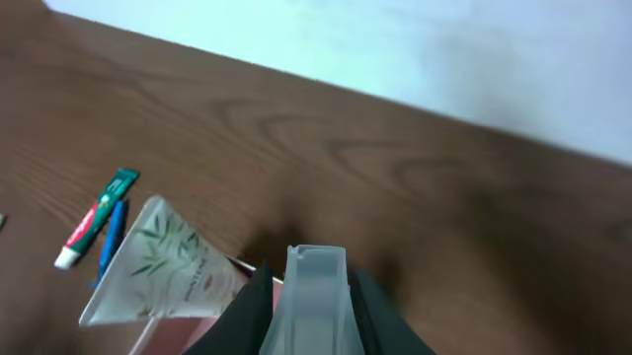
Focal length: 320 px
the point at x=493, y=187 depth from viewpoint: 389 mm
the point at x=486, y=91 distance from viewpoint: 374 mm
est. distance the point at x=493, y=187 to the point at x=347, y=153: 185 mm
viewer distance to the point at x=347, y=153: 435 mm
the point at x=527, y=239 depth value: 358 mm
